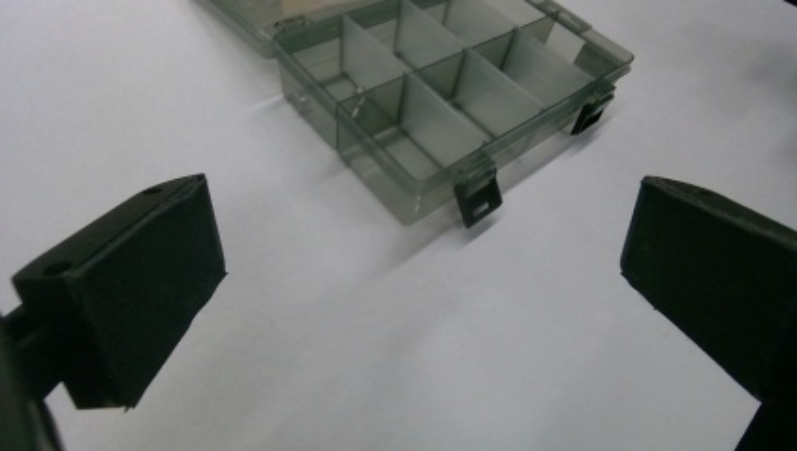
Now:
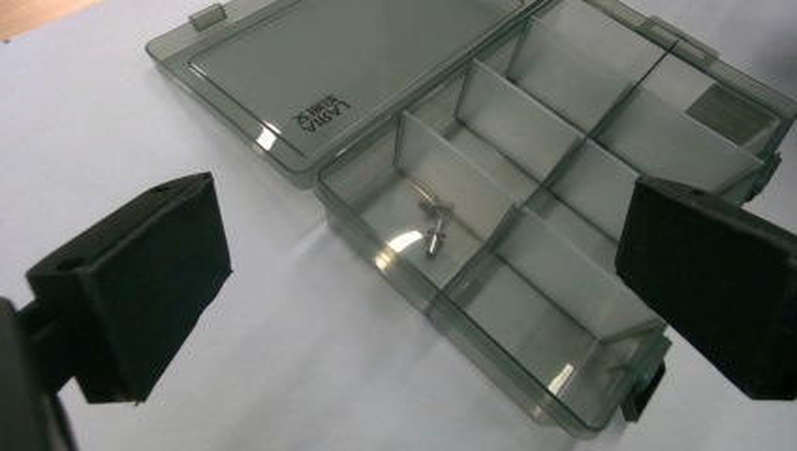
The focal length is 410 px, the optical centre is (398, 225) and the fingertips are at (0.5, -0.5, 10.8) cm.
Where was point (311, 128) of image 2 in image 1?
[282, 30]
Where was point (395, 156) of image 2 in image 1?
[341, 62]
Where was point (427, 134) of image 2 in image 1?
[362, 36]
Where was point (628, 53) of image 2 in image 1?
[522, 12]
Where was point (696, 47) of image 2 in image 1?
[573, 19]
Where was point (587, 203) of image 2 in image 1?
[481, 112]
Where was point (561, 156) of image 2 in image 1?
[445, 57]
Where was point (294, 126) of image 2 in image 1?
[271, 27]
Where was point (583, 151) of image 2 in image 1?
[472, 64]
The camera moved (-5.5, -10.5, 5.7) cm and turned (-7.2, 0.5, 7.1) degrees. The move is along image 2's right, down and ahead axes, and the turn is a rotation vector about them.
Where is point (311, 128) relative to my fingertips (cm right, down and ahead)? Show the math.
Same point in image 1: (282, 30)
Lens distortion: small
Without the rotation = (282, 30) rotated by (7.2, -0.5, -7.1) degrees = (242, -20)
Parallax in y = -20 - 128 = -148 px
Pixels from centre = -20 - 225 = -245 px
Depth = (focal length * move down - pixels from centre * move ahead) / parallax = (410 * (-10.5) - (-245) * 5.7) / (-148) = (-4305 - (-1396.5)) / (-148) = -2908.5 / (-148) = 19.7 cm
Right of the camera = (x - centre x) * depth / focal length = (311 - 398) * 19.7 / 410 = -4.2 cm
Down from the camera = (y - centre y) * depth / focal length = (128 - 225) * 19.7 / 410 = -4.7 cm
From the fingertips = (right, down, depth) - fingertips = (-4.2, -4.7, 19.7) - (0.5, -0.5, 10.8) = (-4.7, -4.2, 8.9) cm
Between the fingers? no
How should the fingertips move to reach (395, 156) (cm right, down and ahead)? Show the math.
Same point in image 1: (341, 62)
Lens distortion: small
Without the rotation = (341, 62) rotated by (7.2, -0.5, -7.1) degrees = (310, 8)
Parallax in y = 8 - 156 = -148 px
Pixels from centre = 8 - 225 = -217 px
Depth = (focal length * move down - pixels from centre * move ahead) / parallax = (410 * (-10.5) - (-217) * 5.7) / (-148) = (-4305 - (-1236.9)) / (-148) = -3068.1 / (-148) = 20.7 cm
Right of the camera = (x - centre x) * depth / focal length = (395 - 398) * 20.7 / 410 = -0.2 cm
Down from the camera = (y - centre y) * depth / focal length = (156 - 225) * 20.7 / 410 = -3.5 cm
From the fingertips = (right, down, depth) - fingertips = (-0.2, -3.5, 20.7) - (0.5, -0.5, 10.8) = (-0.7, -3.0, 9.9) cm
Between the fingers? no
